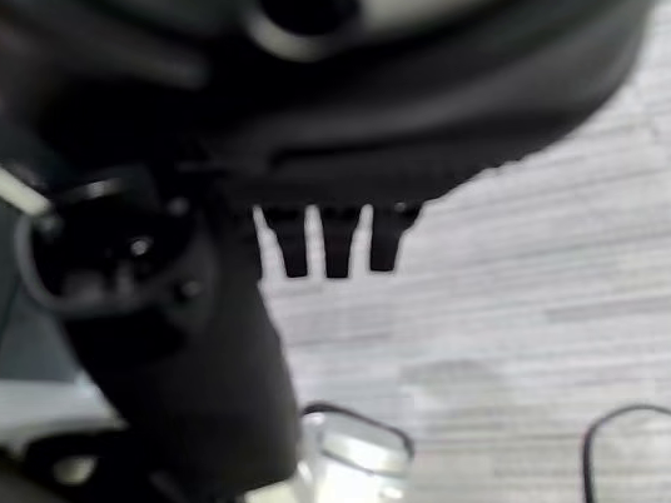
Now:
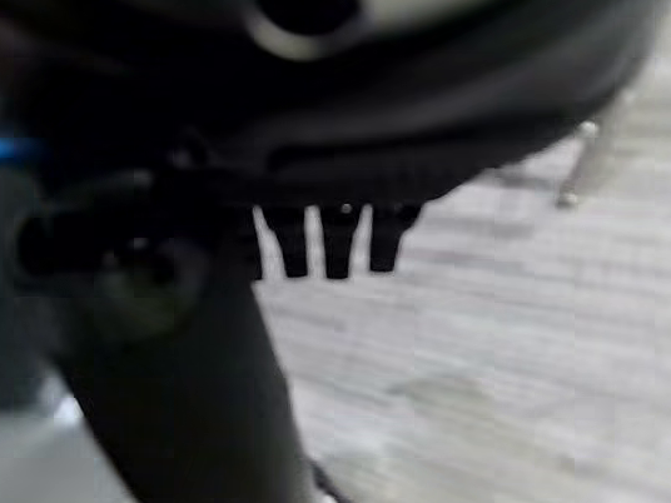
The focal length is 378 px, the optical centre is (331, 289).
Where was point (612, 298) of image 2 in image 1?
[535, 180]
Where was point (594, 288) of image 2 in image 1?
[518, 178]
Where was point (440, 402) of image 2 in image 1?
[430, 319]
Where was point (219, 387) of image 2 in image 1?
on the gripper
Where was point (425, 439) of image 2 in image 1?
[429, 355]
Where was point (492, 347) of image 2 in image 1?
[456, 256]
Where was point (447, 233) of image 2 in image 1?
hidden
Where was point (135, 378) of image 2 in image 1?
on the gripper
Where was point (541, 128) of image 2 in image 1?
on the gripper
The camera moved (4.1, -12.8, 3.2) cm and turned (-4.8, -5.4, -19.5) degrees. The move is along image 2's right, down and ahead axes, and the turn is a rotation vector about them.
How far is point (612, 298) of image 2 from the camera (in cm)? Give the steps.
In image 1: (535, 180)
Lens distortion: small
With the camera's turn undone = (535, 180) rotated by (4.8, 5.4, 19.5) degrees = (621, 225)
Parallax in y = 225 - 298 = -73 px
Pixels from centre = 225 - 289 = -64 px
Depth = (focal length * move down - pixels from centre * move ahead) / parallax = (378 * (-12.8) - (-64) * 3.2) / (-73) = (-4838.4 - (-204.8)) / (-73) = -4633.6 / (-73) = 63.5 cm
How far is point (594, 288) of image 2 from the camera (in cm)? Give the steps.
In image 1: (518, 178)
Lens distortion: small
With the camera's turn undone = (518, 178) rotated by (4.8, 5.4, 19.5) degrees = (604, 217)
Parallax in y = 217 - 288 = -71 px
Pixels from centre = 217 - 289 = -72 px
Depth = (focal length * move down - pixels from centre * move ahead) / parallax = (378 * (-12.8) - (-72) * 3.2) / (-71) = (-4838.4 - (-230.4)) / (-71) = -4608 / (-71) = 64.9 cm
